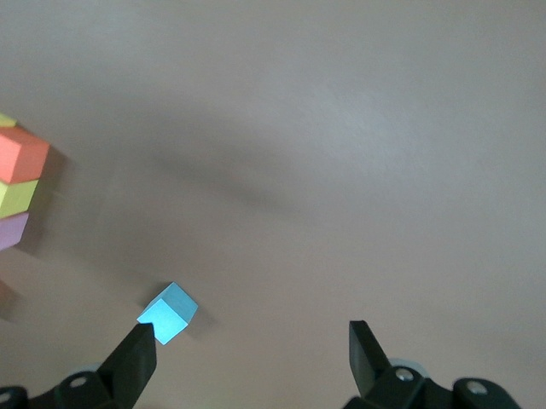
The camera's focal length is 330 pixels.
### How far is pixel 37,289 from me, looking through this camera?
Looks like 587 mm.

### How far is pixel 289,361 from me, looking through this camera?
Looks like 584 mm.

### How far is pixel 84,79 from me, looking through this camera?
Looks like 499 mm.

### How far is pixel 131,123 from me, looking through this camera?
Looks like 508 mm.

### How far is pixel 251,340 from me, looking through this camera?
Looks like 579 mm.

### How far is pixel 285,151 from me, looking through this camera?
Looks like 502 mm.

